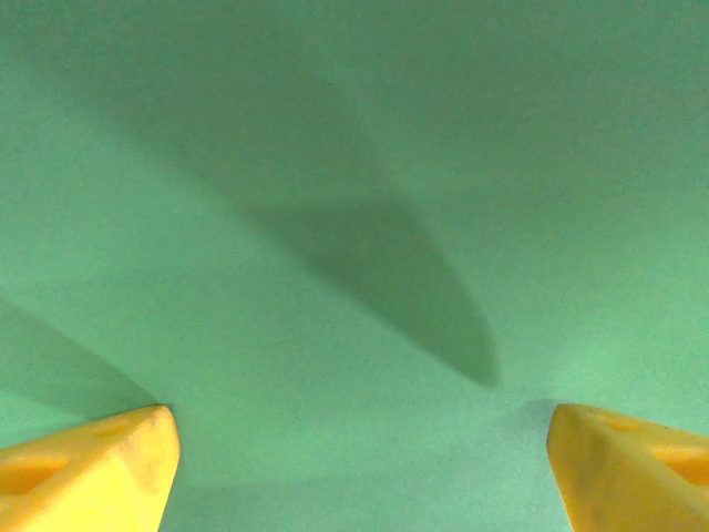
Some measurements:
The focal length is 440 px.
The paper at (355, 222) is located 4.5 cm from the end effector's fingertips.
